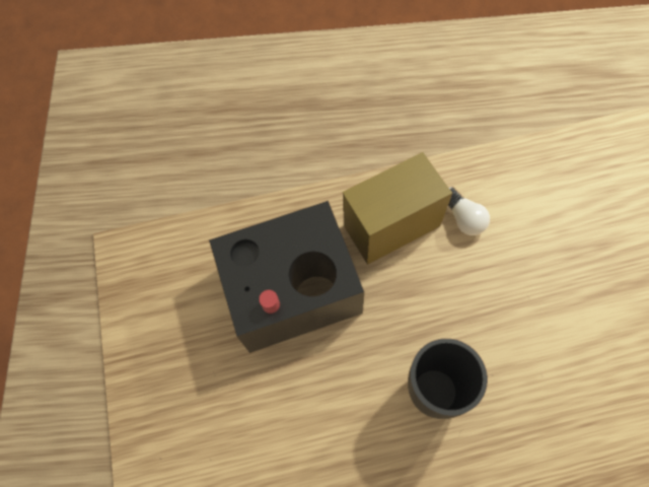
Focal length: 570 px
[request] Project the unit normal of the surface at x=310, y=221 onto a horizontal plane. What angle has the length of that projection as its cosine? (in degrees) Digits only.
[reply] 90
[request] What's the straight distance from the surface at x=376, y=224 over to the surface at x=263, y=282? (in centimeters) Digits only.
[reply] 10.4
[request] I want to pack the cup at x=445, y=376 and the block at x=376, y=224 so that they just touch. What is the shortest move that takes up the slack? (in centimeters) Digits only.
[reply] 9.9
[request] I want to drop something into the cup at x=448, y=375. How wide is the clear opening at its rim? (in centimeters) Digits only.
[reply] 4.8
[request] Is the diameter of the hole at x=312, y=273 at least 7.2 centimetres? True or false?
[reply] false
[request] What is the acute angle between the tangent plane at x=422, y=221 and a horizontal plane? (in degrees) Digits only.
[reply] 90
